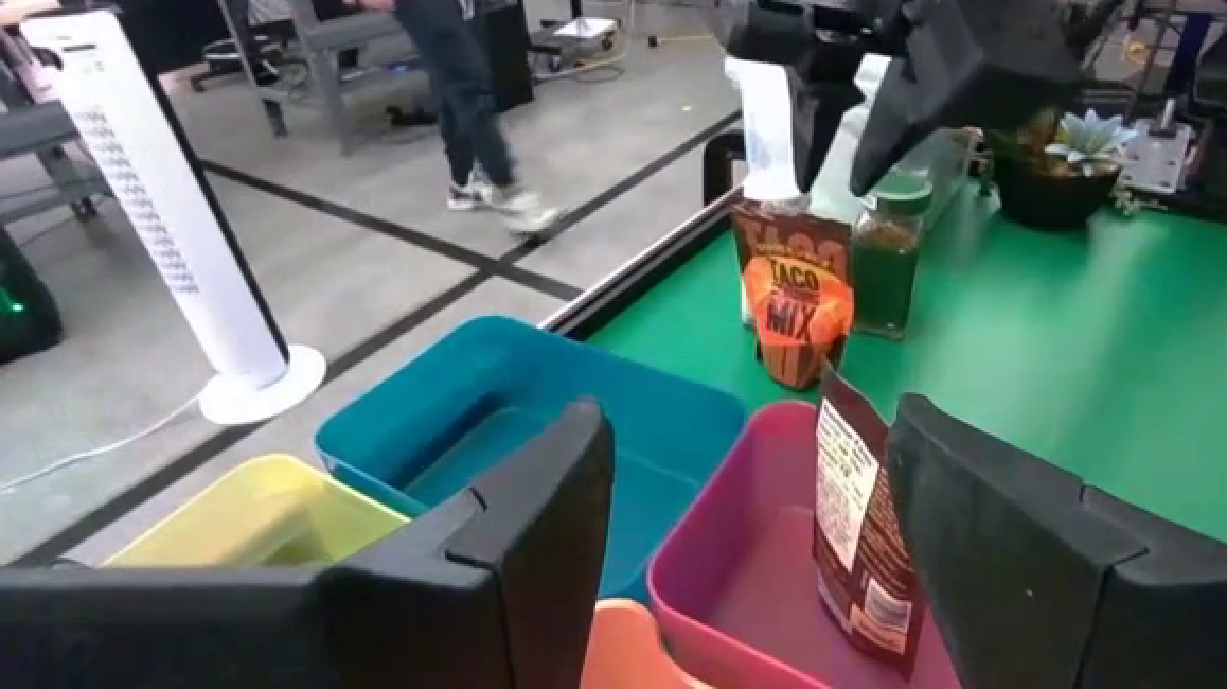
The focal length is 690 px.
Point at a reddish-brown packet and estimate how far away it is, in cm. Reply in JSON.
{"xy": [793, 244], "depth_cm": 40.7}
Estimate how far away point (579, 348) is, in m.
0.39
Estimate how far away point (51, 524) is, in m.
1.47
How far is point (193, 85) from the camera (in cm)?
387.2
